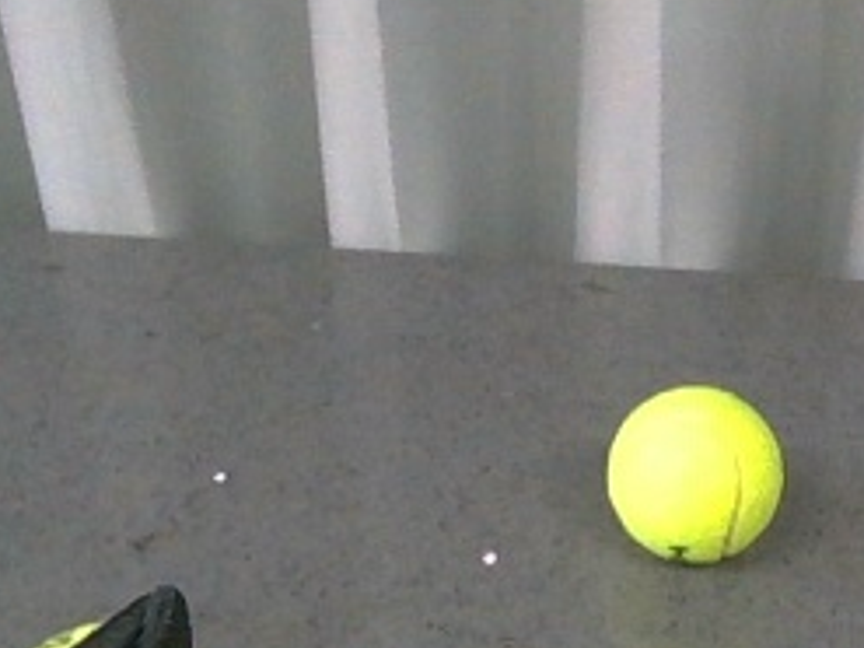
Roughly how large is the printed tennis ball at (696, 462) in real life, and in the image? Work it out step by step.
Real size: about 6.6 cm
Opposite edges: (696, 387), (696, 562)
Size in pixels = 562 - 387 = 175 px
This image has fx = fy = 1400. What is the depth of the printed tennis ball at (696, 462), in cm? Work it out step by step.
Distance = focal length * real size / size in pixels = 1400 * 6.6 / 175 = 52.8 cm
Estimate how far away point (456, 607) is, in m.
0.517
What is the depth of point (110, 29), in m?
0.705
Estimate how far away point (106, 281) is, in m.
0.715
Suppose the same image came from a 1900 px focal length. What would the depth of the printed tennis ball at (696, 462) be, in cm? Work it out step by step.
Distance = focal length * real size / size in pixels = 1900 * 6.6 / 175 = 71.7 cm
